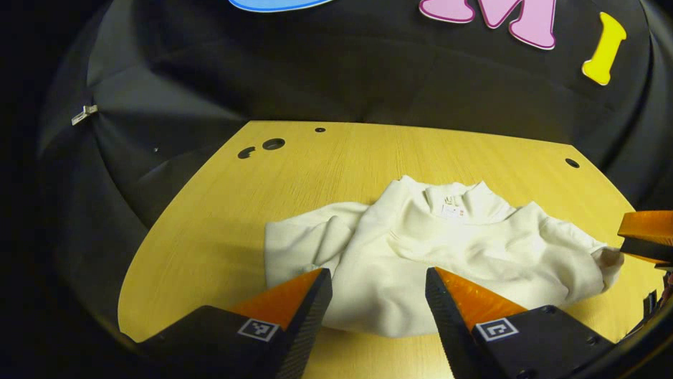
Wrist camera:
| pixel x=438, y=157 camera depth | 44 centimetres |
| camera-nearest of pixel x=239, y=50 and pixel x=325, y=270 | Pixel x=325, y=270 |
| pixel x=489, y=137 camera range | 50 centimetres |
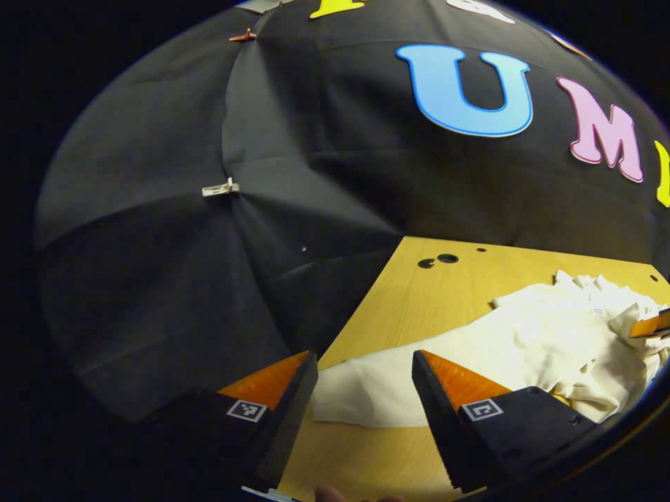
| pixel x=356, y=288 camera depth | 65 centimetres |
| camera-nearest of pixel x=410, y=178 and pixel x=310, y=214 | Pixel x=410, y=178 |
| pixel x=325, y=358 camera range | 25 centimetres |
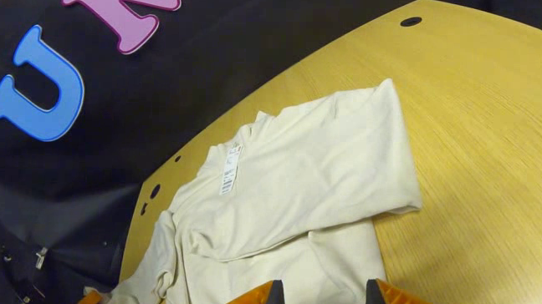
| pixel x=253, y=281 camera depth | 30 centimetres |
| camera-nearest of pixel x=386, y=170 and pixel x=446, y=292 | Pixel x=446, y=292 |
| pixel x=96, y=136 camera range | 68 centimetres |
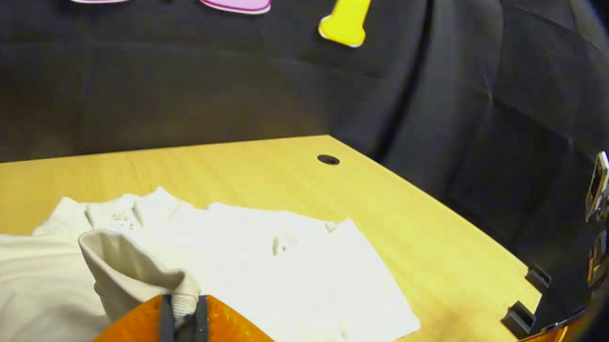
| pixel x=226, y=9 camera depth | 43 centimetres |
| camera-nearest of pixel x=303, y=146 and pixel x=315, y=304 | Pixel x=315, y=304 |
| pixel x=195, y=27 camera range | 42 centimetres |
